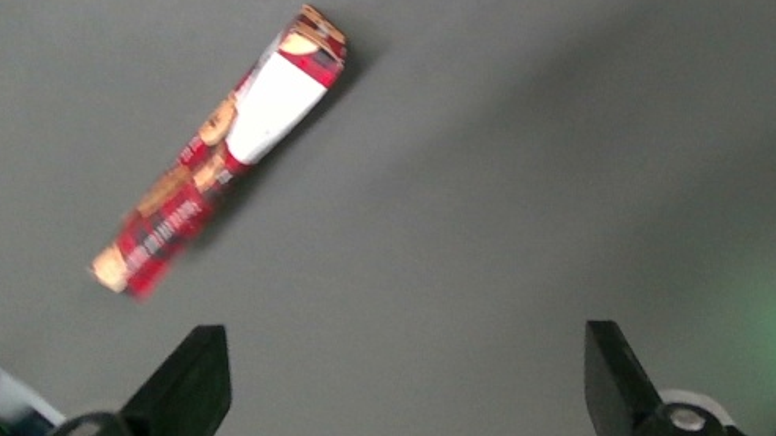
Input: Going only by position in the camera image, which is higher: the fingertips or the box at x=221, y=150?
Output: The box at x=221, y=150
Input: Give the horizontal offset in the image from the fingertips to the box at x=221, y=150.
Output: Left: 14.6 centimetres
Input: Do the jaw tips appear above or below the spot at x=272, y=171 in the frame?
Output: Below
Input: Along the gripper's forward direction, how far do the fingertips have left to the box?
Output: 27.2 centimetres
